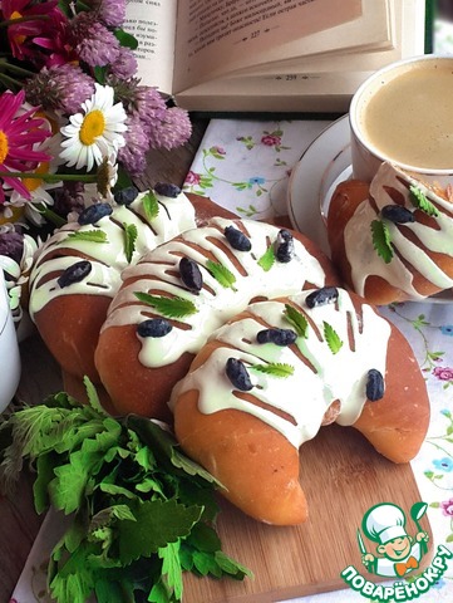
Q1. Compare the white saucer near (319,180) with the green herb sprig near (168,304): which one is closer to the camera?
A1. The green herb sprig is closest.

Q2. From this vantage point, how far off is the baked bun near (296,396)? A rough figure will do.
A2. Maybe 589 mm.

Q3. Depth to point (261,405), please. A rough figure will do.
A3. Estimated at 586 mm.

Q4. Find the depth of point (198,323). A rough figure will do.
A4. 621 mm, roughly.

